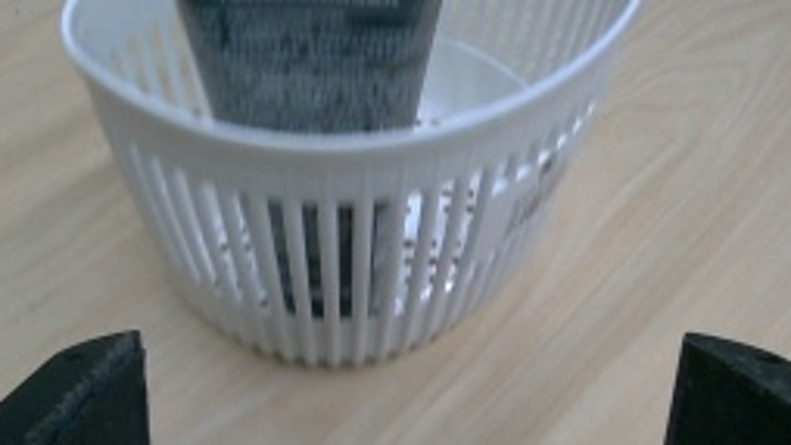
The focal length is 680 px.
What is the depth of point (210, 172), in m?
0.152
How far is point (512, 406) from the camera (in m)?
0.218
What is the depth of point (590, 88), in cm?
17.0
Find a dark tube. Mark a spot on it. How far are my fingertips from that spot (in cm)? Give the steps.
Where the fingertips would meet: pixel (406, 368), depth ≈ 11.4 cm
Dark tube: pixel (300, 32), depth ≈ 13.9 cm
Ahead = object depth − fingertip depth = 13.9 − 11.4 = 2.5 cm
Right of the fingertips ≈ -2.0 cm
Down from the fingertips ≈ -6.8 cm
Distance = √(ahead² + right² + down²) = √(2.5² + (-2.0)² + (-6.8)²) = 7.5 cm
